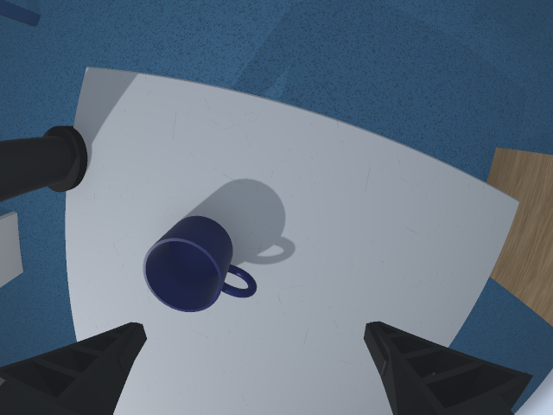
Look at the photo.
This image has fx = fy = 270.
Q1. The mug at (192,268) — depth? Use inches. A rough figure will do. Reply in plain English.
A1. The mug at (192,268) lies at roughly 13 inches from the camera.

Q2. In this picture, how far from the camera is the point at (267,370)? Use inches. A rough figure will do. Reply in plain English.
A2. In camera coordinates, the point at (267,370) has a depth of 15 inches.

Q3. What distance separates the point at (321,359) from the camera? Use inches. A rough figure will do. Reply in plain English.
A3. The point at (321,359) lies at roughly 15 inches from the camera.

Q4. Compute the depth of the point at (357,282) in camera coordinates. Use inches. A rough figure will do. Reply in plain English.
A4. The depth at the point at (357,282) is 13 inches.

